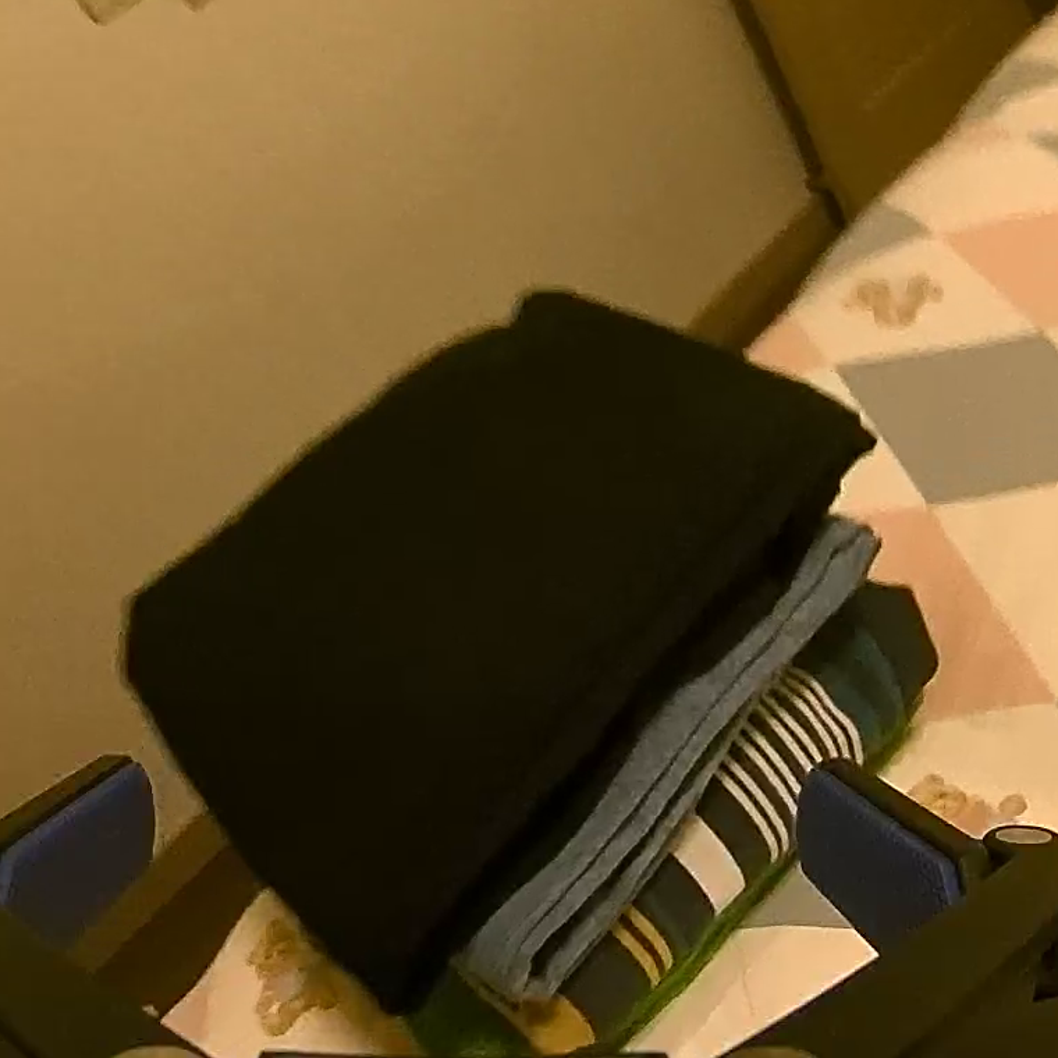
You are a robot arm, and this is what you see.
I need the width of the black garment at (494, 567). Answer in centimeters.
About 27.9 cm.

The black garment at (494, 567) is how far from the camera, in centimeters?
About 39.6 cm.

